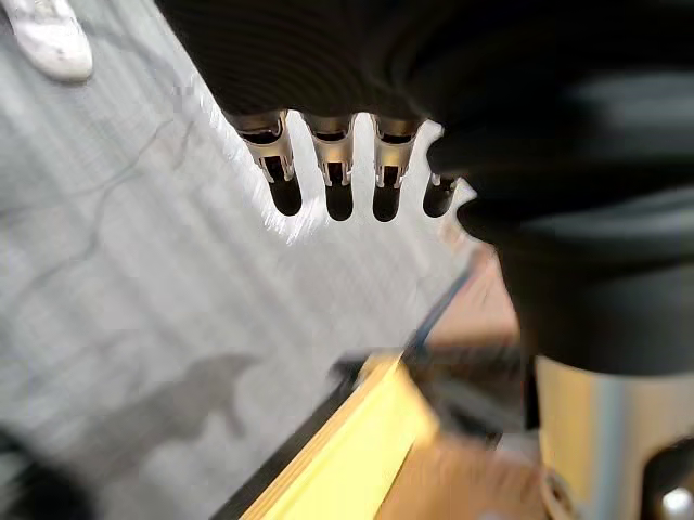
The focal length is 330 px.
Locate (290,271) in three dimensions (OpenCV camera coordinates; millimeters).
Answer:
(-146, 2, 712)

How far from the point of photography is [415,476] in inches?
18.83

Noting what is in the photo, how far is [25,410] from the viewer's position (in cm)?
41.6

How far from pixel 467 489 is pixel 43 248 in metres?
0.669

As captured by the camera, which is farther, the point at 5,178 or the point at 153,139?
the point at 153,139

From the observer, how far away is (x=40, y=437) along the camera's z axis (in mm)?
418

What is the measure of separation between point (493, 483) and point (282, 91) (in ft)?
1.588

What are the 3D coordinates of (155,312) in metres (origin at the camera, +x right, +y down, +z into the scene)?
(-0.330, 0.069, 0.536)

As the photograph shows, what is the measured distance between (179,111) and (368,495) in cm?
75.2

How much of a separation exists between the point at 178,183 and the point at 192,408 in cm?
40.3

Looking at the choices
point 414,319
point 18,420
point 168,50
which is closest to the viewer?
point 18,420

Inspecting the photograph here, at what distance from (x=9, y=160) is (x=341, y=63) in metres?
0.654

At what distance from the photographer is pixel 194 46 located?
0.211 ft

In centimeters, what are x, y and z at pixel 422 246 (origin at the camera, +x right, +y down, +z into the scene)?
(20.9, -7.7, 104.7)

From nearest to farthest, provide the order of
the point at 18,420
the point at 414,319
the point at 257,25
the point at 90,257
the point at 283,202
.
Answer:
the point at 257,25 → the point at 283,202 → the point at 18,420 → the point at 90,257 → the point at 414,319

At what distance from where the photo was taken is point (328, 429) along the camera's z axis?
493 millimetres

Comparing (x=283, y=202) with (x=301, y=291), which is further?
(x=301, y=291)

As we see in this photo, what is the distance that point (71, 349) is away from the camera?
0.461 metres

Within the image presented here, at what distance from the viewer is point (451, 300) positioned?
0.980m

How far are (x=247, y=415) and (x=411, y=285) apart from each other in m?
0.563

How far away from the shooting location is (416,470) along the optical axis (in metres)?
0.485

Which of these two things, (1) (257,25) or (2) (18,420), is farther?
(2) (18,420)

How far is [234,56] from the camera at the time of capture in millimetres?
65
